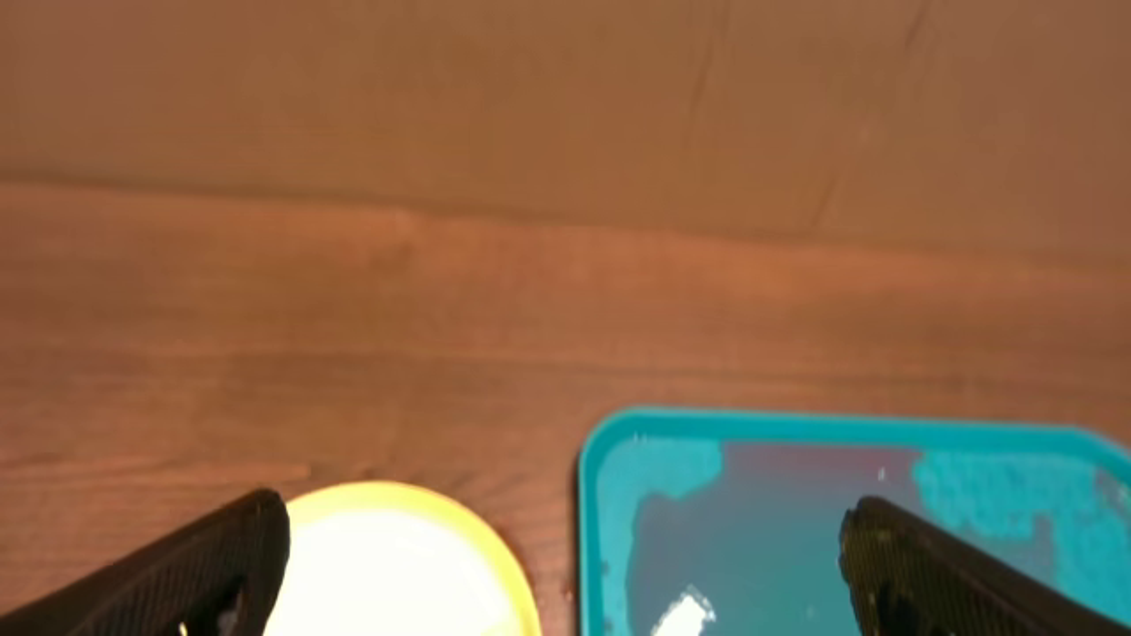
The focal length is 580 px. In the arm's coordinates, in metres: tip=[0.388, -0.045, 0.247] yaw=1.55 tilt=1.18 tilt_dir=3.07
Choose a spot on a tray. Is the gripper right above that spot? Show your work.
Tray: pixel (587, 514)
Going straight down, the gripper lands: below the picture
Offset right in the picture ≈ 0.041 m
Offset up in the picture ≈ 0.102 m
Picture right, in the arm's axes = (cos(yaw), sin(yaw)) = (cos(1.55), sin(1.55)) = (0.021, 1.000)
Picture up, in the arm's axes = (-sin(yaw), cos(yaw)) = (-1.000, 0.021)
Move = offset right × picture right + offset up × picture up = 0.041 × (0.021, 1.000) + 0.102 × (-1.000, 0.021) = (-0.101, 0.043) m
New position = tip + move = (0.388, -0.045) + (-0.101, 0.043) = (0.287, -0.002) m
Length of the move = √((-0.101)² + 0.043²) = 0.110 m
Lined up (within 0.02 m)? 0.110 ≥ 0.02, so no
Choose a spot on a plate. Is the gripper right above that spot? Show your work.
Plate: pixel (398, 566)
Going straight down, the gripper lands: below the picture
Offset right in the picture ≈ -0.063 m
Offset up in the picture ≈ 0.067 m
Picture right, in the arm's axes = (cos(yaw), sin(yaw)) = (cos(1.55), sin(1.55)) = (0.021, 1.000)
Picture up, in the arm's axes = (-sin(yaw), cos(yaw)) = (-1.000, 0.021)
Move = offset right × picture right + offset up × picture up = -0.063 × (0.021, 1.000) + 0.067 × (-1.000, 0.021) = (-0.068, -0.062) m
New position = tip + move = (0.388, -0.045) + (-0.068, -0.062) = (0.320, -0.107) m
Length of the move = √((-0.068)² + (-0.062)²) = 0.092 m
Lined up (within 0.02 m)? 0.092 ≥ 0.02, so no
